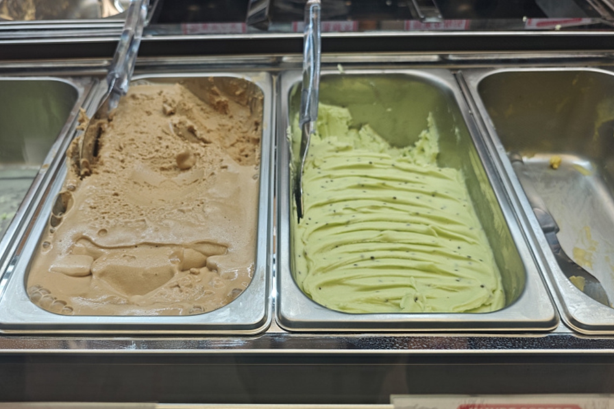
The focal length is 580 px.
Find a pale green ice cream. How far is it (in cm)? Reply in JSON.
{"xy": [388, 227], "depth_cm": 41.7}
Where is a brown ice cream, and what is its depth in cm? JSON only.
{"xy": [159, 206], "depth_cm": 39.7}
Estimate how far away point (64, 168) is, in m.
0.40
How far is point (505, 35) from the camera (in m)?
0.49
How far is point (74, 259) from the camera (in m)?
0.35
